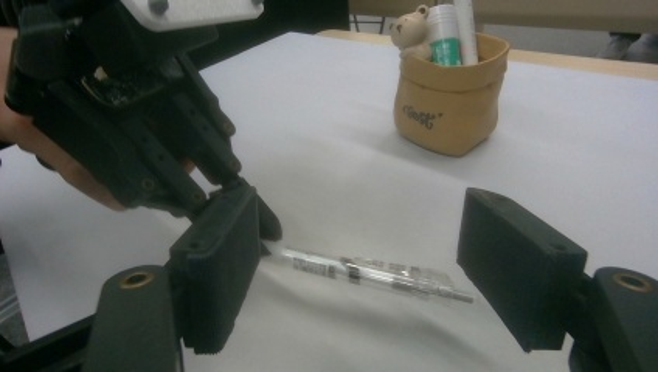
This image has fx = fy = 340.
<question>the tan holder at [449, 99] further than 20 inches from cam
(Y/N)</question>
<answer>N</answer>
<question>Compare the depth of the spot at [506, 45] and the pen at [365, 273]. Which is farther?</question>
<answer>the spot at [506, 45]</answer>
<question>Depth estimate for the spot at [292, 256], please.</question>
<answer>~7.0 inches</answer>
<question>quick q: the spot at [179, 254] under 4 inches from the cam? (Y/N)</question>
<answer>Y</answer>
<question>Length of the straight line joining the pen at [365, 273] and the tan holder at [449, 99]?</question>
<answer>~5.9 inches</answer>
